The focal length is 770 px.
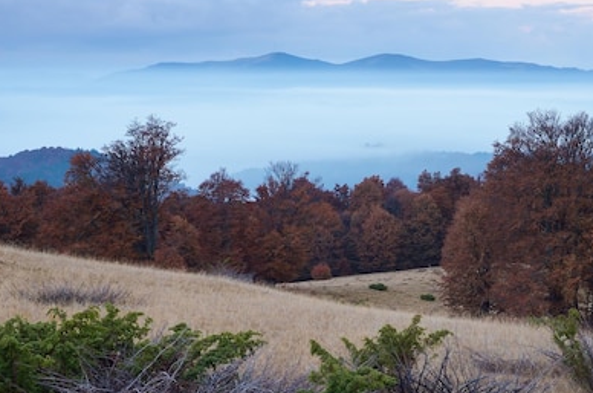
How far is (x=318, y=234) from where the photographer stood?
2504 inches

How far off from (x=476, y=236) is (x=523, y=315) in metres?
8.60

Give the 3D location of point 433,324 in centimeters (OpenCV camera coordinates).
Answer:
(276, 260, 1549)

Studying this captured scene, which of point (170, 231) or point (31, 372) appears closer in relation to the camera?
point (31, 372)

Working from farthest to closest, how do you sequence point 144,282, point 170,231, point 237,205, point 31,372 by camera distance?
1. point 237,205
2. point 170,231
3. point 144,282
4. point 31,372

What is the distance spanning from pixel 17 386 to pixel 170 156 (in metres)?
38.0

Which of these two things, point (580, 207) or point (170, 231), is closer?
point (580, 207)

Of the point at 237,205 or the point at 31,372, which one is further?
the point at 237,205

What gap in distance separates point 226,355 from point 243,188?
49.8 metres

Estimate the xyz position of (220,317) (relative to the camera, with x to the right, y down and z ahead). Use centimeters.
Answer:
(-136, 218, 1397)

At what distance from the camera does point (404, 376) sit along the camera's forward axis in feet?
23.5

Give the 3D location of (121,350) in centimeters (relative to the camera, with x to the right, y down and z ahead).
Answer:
(-129, 114, 574)

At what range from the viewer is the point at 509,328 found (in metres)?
15.8

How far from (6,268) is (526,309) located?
1723cm

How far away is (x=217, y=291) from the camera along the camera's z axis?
64.8 feet

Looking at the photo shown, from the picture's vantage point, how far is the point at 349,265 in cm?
6450

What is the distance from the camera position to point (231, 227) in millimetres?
51977

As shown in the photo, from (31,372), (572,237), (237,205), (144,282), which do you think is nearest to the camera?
(31,372)

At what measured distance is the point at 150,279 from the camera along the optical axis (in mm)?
20230

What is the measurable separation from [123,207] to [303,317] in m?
28.7

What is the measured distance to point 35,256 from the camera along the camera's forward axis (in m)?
21.3

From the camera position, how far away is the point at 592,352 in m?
7.82

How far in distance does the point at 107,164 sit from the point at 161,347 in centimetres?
3764
